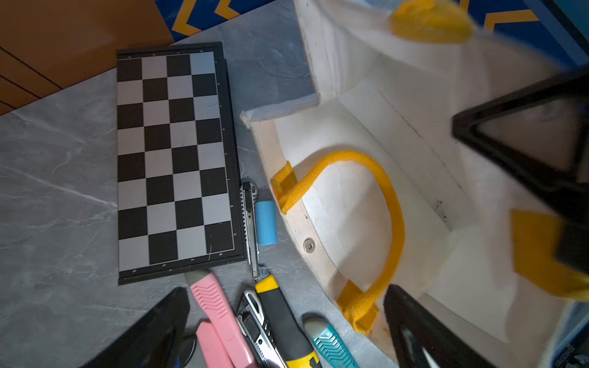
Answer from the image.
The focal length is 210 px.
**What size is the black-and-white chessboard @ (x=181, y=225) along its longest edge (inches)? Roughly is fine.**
It measures roughly 12in.

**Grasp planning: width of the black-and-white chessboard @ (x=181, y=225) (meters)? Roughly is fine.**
The black-and-white chessboard @ (x=181, y=225): about 0.16m.

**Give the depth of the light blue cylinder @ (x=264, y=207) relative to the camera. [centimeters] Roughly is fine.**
The depth is 30cm.

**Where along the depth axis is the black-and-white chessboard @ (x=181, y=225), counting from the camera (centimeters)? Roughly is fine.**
It's 27cm away.

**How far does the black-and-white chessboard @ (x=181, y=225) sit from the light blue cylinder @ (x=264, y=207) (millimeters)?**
Just about 112mm.

